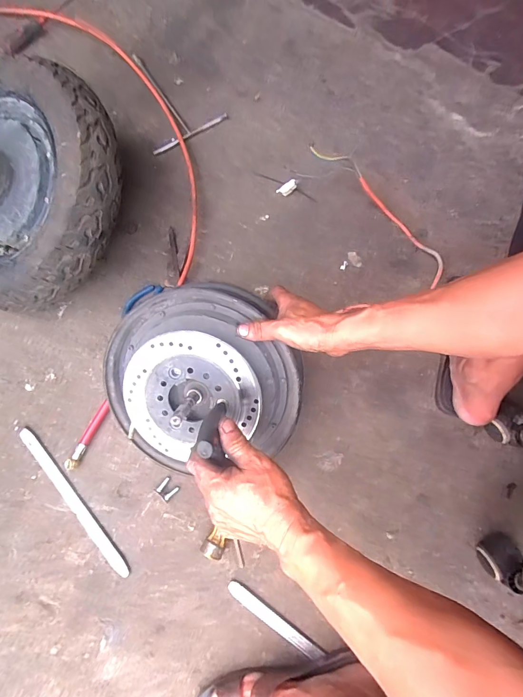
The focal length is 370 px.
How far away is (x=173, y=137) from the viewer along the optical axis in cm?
75.9

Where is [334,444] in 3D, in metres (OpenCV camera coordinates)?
(0.114, 0.151, 0.589)

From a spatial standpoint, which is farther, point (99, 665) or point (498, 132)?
point (498, 132)

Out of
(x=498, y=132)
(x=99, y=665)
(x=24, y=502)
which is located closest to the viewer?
(x=99, y=665)

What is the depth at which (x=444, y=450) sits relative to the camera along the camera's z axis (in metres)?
0.580

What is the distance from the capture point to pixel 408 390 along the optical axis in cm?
60.5

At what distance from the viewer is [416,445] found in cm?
57.9

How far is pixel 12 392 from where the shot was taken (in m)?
0.641

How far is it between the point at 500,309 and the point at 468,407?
28.4 cm

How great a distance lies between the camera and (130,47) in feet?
2.772

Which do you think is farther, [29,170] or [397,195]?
[397,195]

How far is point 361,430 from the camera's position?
0.591 m

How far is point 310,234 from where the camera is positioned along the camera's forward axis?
0.702 m

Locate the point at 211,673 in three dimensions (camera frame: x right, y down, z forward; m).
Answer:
(-0.068, 0.448, 0.514)

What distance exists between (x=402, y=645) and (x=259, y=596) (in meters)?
0.348

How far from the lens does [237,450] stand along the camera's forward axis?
36.3cm

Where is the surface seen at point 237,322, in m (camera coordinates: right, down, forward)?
(-0.031, -0.033, 0.471)

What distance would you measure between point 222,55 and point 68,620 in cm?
105.7

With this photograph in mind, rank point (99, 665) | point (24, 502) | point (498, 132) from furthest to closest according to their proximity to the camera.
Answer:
point (498, 132) → point (24, 502) → point (99, 665)

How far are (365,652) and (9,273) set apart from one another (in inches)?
25.23

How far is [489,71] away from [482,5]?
0.491 ft

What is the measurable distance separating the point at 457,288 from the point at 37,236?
0.554 metres

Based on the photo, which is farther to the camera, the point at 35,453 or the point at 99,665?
the point at 35,453
